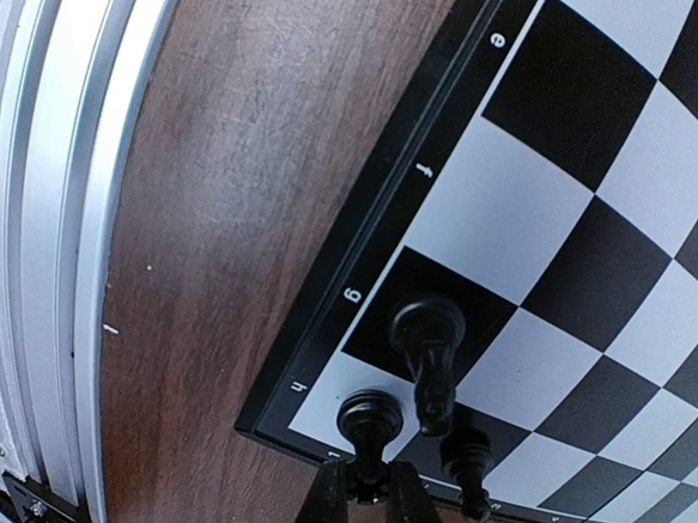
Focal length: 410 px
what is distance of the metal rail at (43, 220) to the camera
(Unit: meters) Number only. 0.110
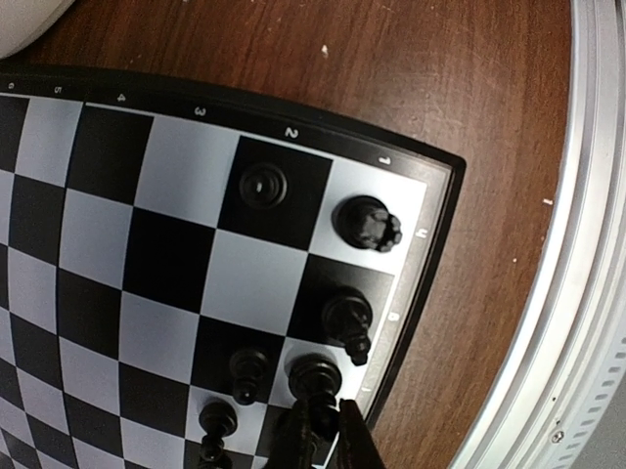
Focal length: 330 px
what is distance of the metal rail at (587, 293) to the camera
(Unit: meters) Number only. 0.139
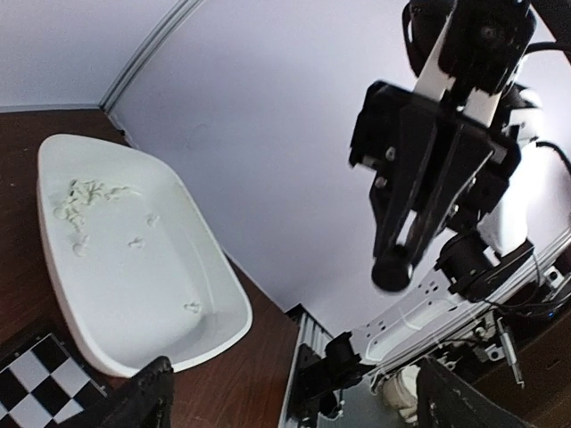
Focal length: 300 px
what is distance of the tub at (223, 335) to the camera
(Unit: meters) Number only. 0.395
